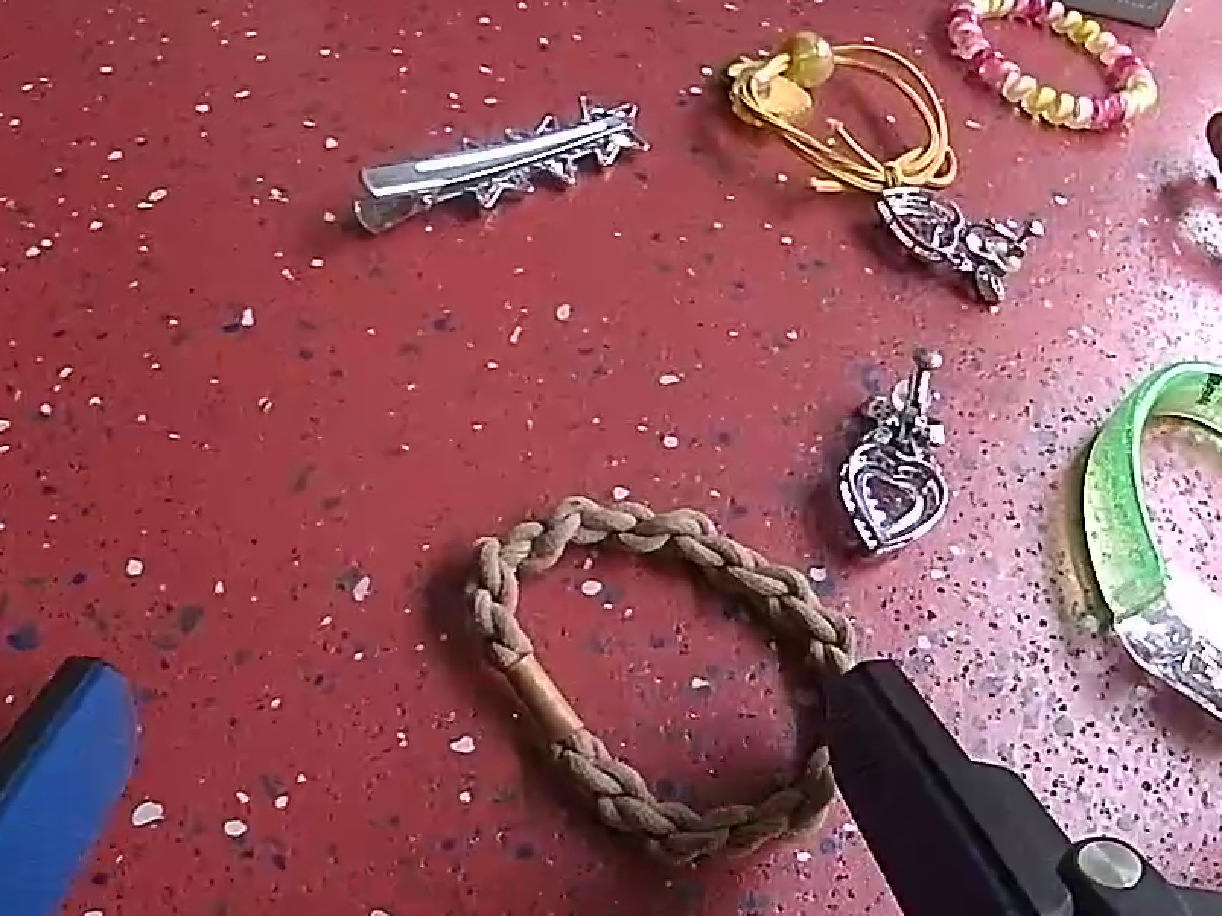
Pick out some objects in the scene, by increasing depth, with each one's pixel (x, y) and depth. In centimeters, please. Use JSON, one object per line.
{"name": "brown braided bracelet", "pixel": [674, 833], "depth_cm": 11.1}
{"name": "silver heart pendant", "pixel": [892, 492], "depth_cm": 14.3}
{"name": "silver hair clip", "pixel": [393, 194], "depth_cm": 16.5}
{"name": "silver hair clip", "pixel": [933, 230], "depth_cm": 17.6}

